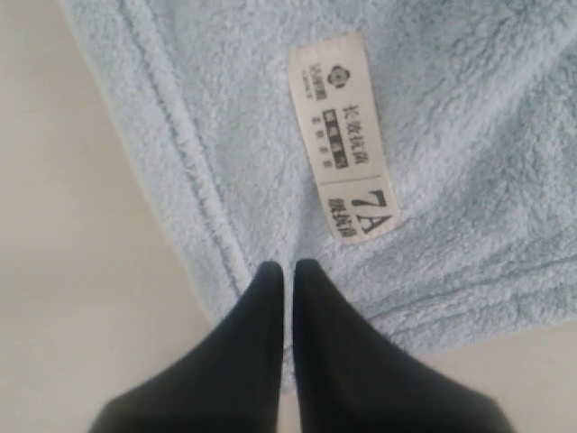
Question: Depth to the label, please.
1) 12 cm
2) 6 cm
Answer: 1

Question: How long is the label in reality?
1) 17 cm
2) 10 cm
3) 6 cm
4) 3 cm
Answer: 3

Question: Judging by the image, how wide do you think the label is? No need to be exact.
Answer: 2 cm

